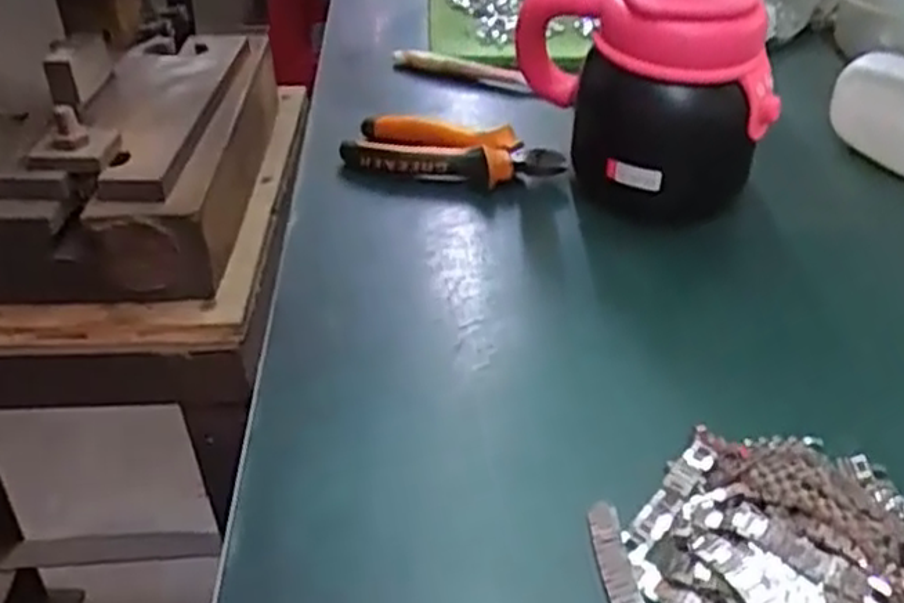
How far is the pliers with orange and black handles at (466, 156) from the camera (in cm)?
63.3
